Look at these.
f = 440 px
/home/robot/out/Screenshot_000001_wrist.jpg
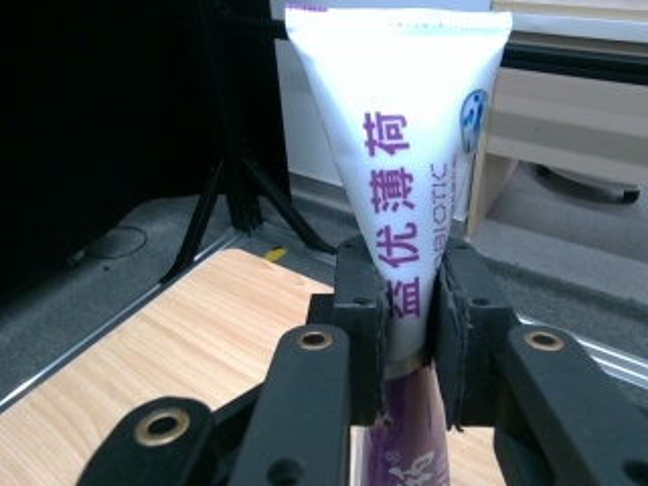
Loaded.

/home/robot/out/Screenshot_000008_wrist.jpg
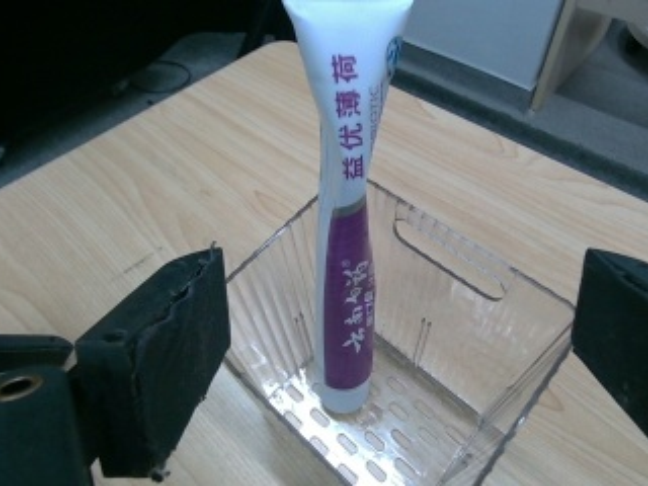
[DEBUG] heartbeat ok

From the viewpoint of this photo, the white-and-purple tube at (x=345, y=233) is 0.16 m away.
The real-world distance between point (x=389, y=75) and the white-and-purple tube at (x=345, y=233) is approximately 0.06 m.
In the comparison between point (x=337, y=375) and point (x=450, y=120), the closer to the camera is point (x=337, y=375).
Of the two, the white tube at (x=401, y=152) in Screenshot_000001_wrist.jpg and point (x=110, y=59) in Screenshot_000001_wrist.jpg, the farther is point (x=110, y=59) in Screenshot_000001_wrist.jpg.
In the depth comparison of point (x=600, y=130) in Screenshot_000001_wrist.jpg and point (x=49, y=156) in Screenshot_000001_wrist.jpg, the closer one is point (x=600, y=130) in Screenshot_000001_wrist.jpg.
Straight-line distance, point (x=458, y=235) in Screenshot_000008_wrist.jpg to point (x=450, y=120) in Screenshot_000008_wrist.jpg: 0.26 m.
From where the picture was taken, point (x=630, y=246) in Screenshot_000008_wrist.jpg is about 0.29 m away.
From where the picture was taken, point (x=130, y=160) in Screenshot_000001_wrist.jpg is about 1.53 m away.
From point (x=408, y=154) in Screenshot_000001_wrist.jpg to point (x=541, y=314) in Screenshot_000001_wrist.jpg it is 1.28 m.
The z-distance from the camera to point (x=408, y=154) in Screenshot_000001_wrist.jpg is 0.08 m.
